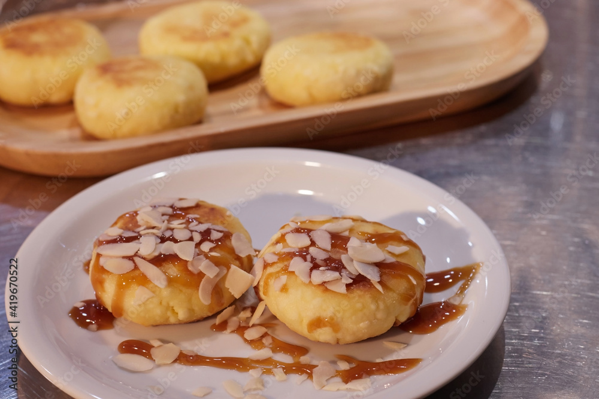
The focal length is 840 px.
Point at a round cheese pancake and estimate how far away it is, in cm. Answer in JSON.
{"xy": [339, 278], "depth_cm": 32.7}
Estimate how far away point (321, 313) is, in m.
0.33
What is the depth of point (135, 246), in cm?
34.6
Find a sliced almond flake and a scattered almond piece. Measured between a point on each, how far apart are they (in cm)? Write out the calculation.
Sliced almond flake: pixel (118, 249), depth ≈ 34.5 cm
Scattered almond piece: pixel (133, 362), depth ≈ 32.6 cm
Offset across the image ≈ 4.4 cm
Depth offset = 34.5 - 32.6 = 1.9 cm
Straight-line distance = sqrt(offset across the image^2 + depth offset^2) = sqrt(4.4^2 + 1.9^2) = 4.8 cm
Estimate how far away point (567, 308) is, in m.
0.38
